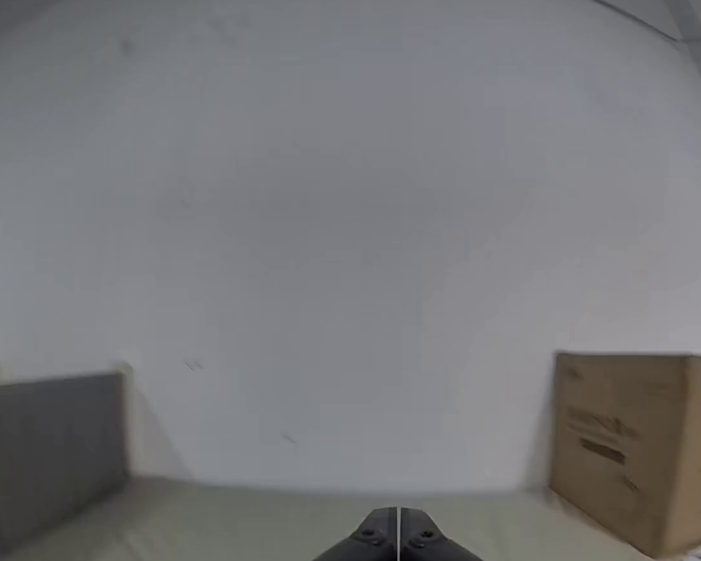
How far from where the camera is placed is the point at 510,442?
3.509ft

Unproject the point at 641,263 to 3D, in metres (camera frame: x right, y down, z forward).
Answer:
(1.191, -0.133, 1.198)

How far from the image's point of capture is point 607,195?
1.257 meters

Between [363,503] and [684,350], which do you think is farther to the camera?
[684,350]

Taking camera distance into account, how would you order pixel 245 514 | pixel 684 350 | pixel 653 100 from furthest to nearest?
pixel 653 100
pixel 684 350
pixel 245 514

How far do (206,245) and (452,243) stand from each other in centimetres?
84.4

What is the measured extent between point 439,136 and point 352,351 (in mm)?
849

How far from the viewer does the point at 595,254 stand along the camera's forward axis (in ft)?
3.948

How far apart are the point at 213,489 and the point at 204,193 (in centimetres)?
101.1

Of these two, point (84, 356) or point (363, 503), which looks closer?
point (363, 503)

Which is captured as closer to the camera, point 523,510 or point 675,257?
point 523,510

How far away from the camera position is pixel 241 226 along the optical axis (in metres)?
1.231

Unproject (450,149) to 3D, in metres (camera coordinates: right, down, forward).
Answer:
(0.351, -0.501, 1.283)

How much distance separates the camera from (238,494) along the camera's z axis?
3.185 ft

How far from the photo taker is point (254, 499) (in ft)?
3.106

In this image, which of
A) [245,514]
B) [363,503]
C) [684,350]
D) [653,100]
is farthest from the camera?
[653,100]

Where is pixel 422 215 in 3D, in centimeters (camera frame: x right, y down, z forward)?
(24.1, -22.7, 123.1)

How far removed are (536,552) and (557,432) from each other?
55.6cm

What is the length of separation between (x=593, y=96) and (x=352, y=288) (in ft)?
4.827

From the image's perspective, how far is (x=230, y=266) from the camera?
3.953 feet

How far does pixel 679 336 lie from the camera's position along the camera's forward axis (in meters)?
1.132

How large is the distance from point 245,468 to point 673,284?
6.205 ft

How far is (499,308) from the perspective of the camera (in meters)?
1.165
